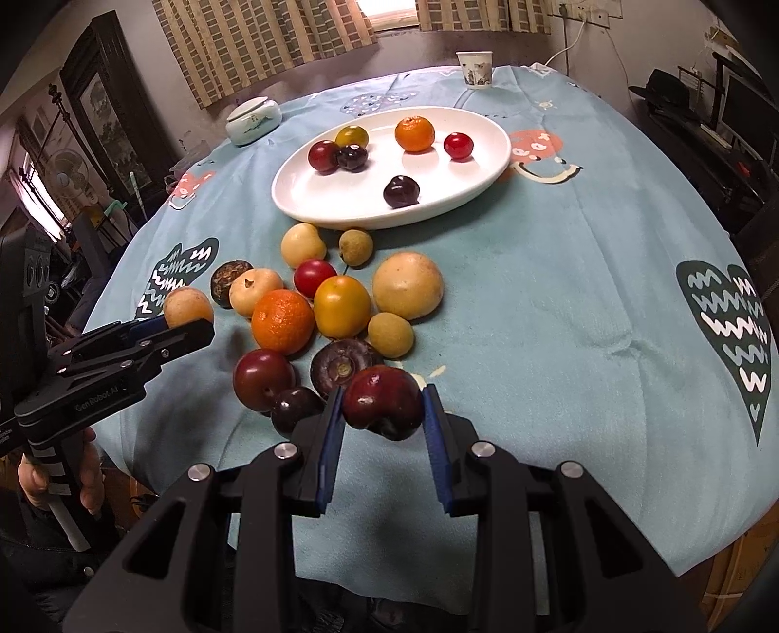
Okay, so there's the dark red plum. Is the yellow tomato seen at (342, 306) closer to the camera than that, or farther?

farther

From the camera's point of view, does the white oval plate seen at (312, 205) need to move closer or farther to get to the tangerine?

closer

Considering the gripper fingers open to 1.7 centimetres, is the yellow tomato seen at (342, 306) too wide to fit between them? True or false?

true

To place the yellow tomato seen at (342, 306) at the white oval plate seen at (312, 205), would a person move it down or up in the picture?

up

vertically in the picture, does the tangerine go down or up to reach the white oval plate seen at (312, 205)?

up

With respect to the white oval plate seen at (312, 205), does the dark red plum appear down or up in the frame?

down

